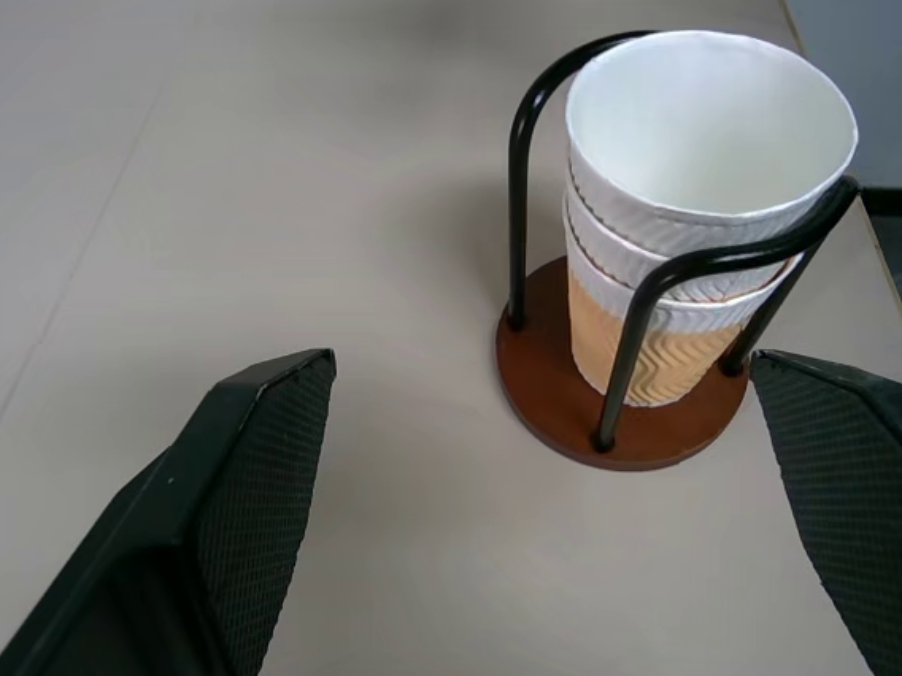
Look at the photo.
* **nearest pick (the holder, the paper cup at (707, 137)):** the paper cup
* **the paper cup at (707, 137) width estimate:** 7.4 centimetres
